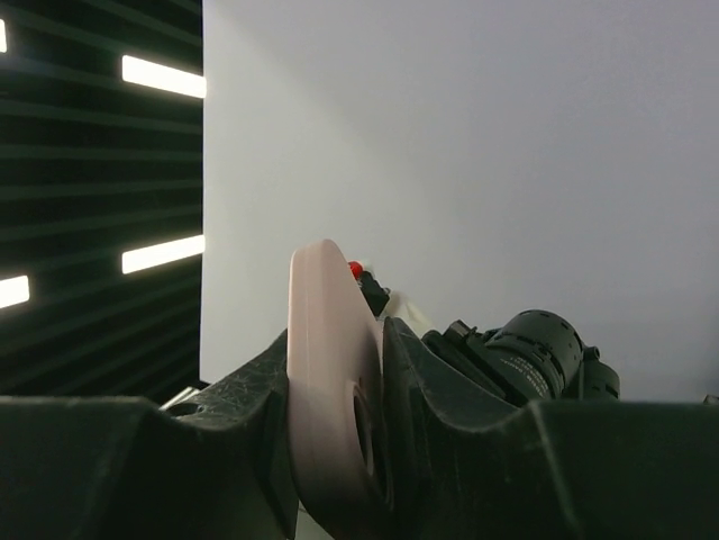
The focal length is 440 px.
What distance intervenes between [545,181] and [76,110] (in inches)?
85.39

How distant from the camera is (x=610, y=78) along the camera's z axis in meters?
0.611

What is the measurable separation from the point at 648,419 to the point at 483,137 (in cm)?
70.1

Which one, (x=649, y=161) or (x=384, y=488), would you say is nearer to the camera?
(x=384, y=488)

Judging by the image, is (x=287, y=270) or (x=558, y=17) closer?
(x=558, y=17)

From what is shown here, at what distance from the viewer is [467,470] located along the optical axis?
5.0 cm

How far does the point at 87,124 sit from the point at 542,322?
94.73 inches

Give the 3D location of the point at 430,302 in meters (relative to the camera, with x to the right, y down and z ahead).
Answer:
(0.127, 0.058, 0.765)

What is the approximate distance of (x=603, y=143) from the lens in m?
0.631

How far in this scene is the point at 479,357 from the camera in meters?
0.229

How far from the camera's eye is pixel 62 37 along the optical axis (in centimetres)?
187.2

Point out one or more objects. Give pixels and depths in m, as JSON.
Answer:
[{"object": "pink case", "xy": [331, 384], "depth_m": 0.095}]

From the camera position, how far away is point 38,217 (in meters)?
2.034

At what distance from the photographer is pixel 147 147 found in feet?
8.220

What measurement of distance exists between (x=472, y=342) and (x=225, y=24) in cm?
76.5

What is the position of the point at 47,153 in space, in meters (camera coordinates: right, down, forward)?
(-1.397, -0.518, 1.974)

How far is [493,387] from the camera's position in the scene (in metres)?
0.221

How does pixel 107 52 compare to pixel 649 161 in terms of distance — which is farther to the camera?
pixel 107 52
